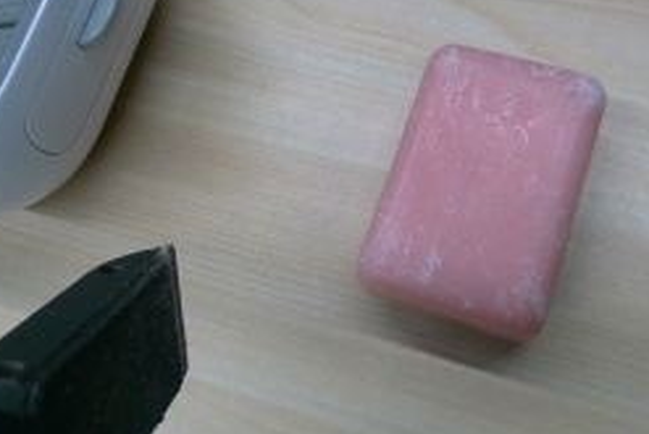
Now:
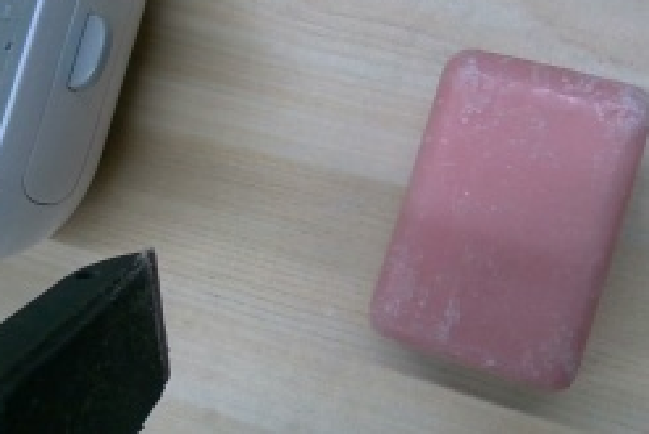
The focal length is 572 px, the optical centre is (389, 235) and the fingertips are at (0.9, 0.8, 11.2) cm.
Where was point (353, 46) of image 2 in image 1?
[346, 51]
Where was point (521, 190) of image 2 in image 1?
[495, 155]
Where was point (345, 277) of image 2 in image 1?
[330, 250]
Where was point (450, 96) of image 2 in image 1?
[435, 77]
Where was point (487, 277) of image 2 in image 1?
[465, 227]
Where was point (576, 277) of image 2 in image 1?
[544, 228]
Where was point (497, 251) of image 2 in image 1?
[474, 205]
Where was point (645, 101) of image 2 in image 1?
[598, 87]
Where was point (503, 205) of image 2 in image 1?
[479, 167]
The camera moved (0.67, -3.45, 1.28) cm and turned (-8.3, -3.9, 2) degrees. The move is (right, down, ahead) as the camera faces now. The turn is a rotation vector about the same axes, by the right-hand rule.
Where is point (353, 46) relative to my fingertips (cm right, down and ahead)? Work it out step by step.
Same point in image 1: (346, 51)
Lens distortion: small
With the camera's turn undone = (346, 51) rotated by (8.3, 3.9, -2) degrees = (375, -44)
Parallax in y = -44 - 46 = -90 px
Pixels from centre = -44 - 235 = -279 px
Depth = (focal length × move down - pixels from centre × move ahead) / parallax = (572 × (-3.45) - (-279) × 1.28) / (-90) = (-1973.4 - (-357.12)) / (-90) = -1616.28 / (-90) = 18.0 cm
Right of the camera = (x - centre x) × depth / focal length = (353 - 389) × 18.0 / 572 = -1.1 cm
Down from the camera = (y - centre y) × depth / focal length = (46 - 235) × 18.0 / 572 = -5.9 cm
From the fingertips = (right, down, depth) - fingertips = (-1.1, -5.9, 18.0) - (0.9, 0.8, 11.2) = (-2.0, -6.7, 6.8) cm
Is that point where the fingertips would close? no
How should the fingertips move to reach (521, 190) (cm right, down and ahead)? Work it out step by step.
Same point in image 1: (495, 155)
Lens distortion: small
With the camera's turn undone = (495, 155) rotated by (8.3, 3.9, -2) degrees = (536, 62)
Parallax in y = 62 - 190 = -128 px
Pixels from centre = 62 - 235 = -173 px
Depth = (focal length × move down - pixels from centre × move ahead) / parallax = (572 × (-3.45) - (-173) × 1.28) / (-128) = (-1973.4 - (-221.44)) / (-128) = -1751.96 / (-128) = 13.7 cm
Right of the camera = (x - centre x) × depth / focal length = (521 - 389) × 13.7 / 572 = 3.2 cm
Down from the camera = (y - centre y) × depth / focal length = (190 - 235) × 13.7 / 572 = -1.1 cm
From the fingertips = (right, down, depth) - fingertips = (3.2, -1.1, 13.7) - (0.9, 0.8, 11.2) = (2.3, -1.9, 2.5) cm
Is that point where the fingertips would close? no
